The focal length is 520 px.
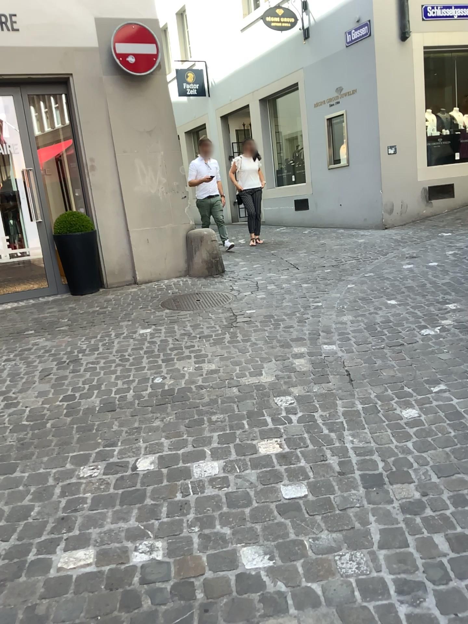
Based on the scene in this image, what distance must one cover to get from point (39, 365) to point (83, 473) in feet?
5.05

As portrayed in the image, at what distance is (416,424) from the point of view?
96.2 inches

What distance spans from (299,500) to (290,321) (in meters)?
2.18

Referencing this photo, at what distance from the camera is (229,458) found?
7.66 ft

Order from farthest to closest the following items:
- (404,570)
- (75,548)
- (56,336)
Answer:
(56,336), (75,548), (404,570)

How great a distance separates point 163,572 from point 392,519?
819 millimetres

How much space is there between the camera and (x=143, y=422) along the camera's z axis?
273 centimetres

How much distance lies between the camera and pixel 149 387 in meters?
3.14

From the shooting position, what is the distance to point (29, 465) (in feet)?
7.93

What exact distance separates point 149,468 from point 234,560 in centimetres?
71

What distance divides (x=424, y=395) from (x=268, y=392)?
83 cm

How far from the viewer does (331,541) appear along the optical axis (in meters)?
1.78

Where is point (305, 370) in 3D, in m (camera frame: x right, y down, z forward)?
(0.43, 0.37, 3.18)

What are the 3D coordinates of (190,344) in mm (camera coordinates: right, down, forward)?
(-328, 246, 3803)

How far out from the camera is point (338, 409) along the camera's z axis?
8.75 feet

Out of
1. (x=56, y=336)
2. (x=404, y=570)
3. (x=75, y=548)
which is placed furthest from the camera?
(x=56, y=336)

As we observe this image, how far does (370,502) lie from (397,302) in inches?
101

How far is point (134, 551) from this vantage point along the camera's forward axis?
1.82m

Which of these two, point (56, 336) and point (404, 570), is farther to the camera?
point (56, 336)

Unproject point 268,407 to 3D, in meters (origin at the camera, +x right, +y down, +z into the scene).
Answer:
(0.18, 0.52, 2.77)

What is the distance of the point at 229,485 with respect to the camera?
7.03 feet

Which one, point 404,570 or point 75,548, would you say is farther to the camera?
point 75,548
